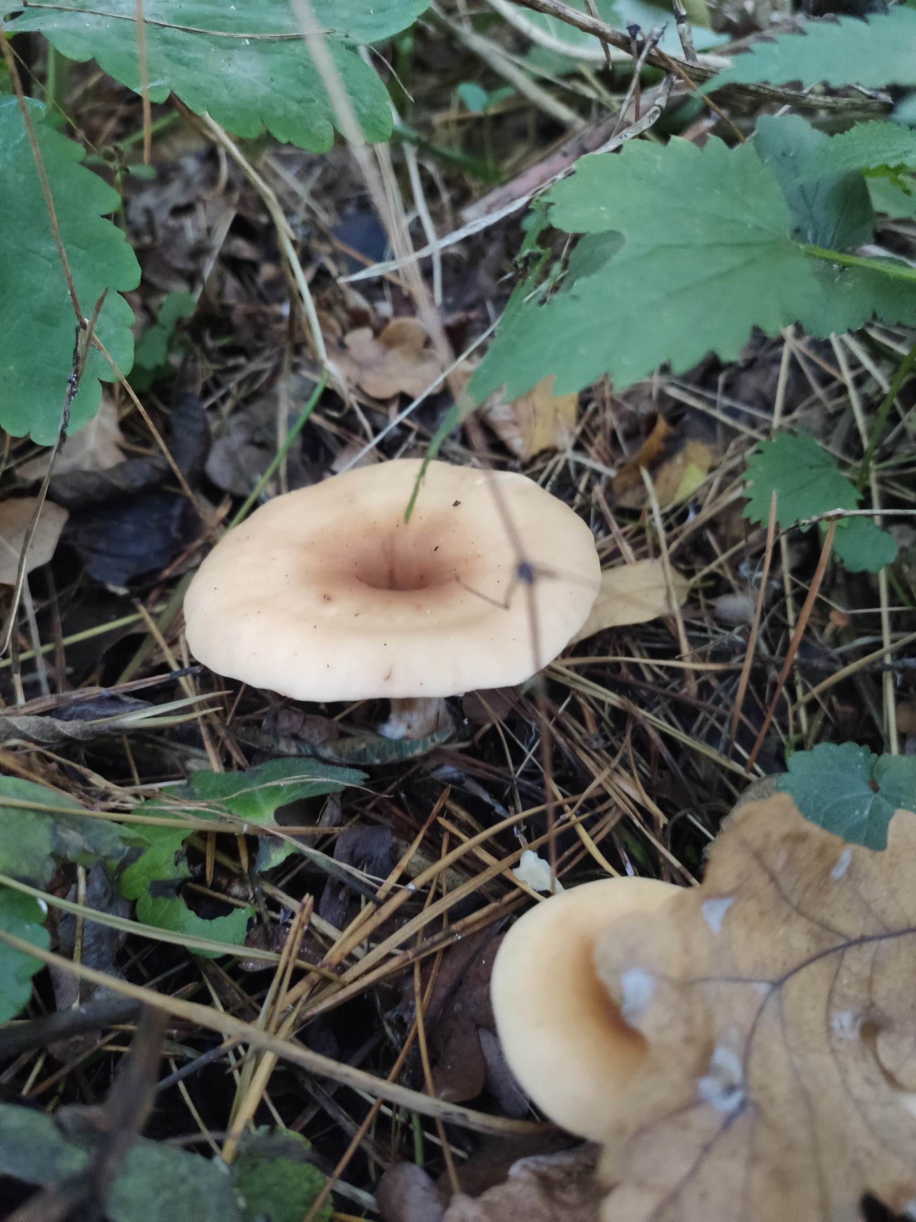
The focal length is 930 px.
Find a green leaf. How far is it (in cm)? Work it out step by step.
Pixel: (226, 801)
Edge pixels: (138, 908), (309, 759)
Span in pixels = √((309 − 138)² + (908 − 759)²) = 227 px
Real span ≈ 3.1 cm
Distance = focal length × real span ÷ span in pixels = 930 × 3.1 ÷ 227 = 12.7 cm
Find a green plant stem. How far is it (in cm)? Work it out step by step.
Pixel: (281, 451)
Edge pixels: (230, 529), (328, 375)
Span in pixels = √((328 − 230)² + (529 − 375)²) = 183 px
Real span ≈ 3.4 cm
Distance = focal length × real span ÷ span in pixels = 930 × 3.4 ÷ 183 = 17.3 cm
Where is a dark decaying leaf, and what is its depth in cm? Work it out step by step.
Pixel: (132, 535)
Edge pixels: (78, 551), (196, 517)
Span in pixels = √((196 − 78)² + (551 − 517)²) = 123 px
Real span ≈ 2.2 cm
Distance = focal length × real span ÷ span in pixels = 930 × 2.2 ÷ 123 = 16.6 cm
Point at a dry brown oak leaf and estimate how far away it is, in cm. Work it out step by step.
Pixel: (388, 359)
Edge pixels: (330, 356), (441, 363)
Span in pixels = √((441 − 330)² + (363 − 356)²) = 111 px
Real span ≈ 2.3 cm
Distance = focal length × real span ÷ span in pixels = 930 × 2.3 ÷ 111 = 19.3 cm
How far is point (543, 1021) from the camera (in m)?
0.102
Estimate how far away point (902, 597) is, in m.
0.156
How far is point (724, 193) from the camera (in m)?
0.120
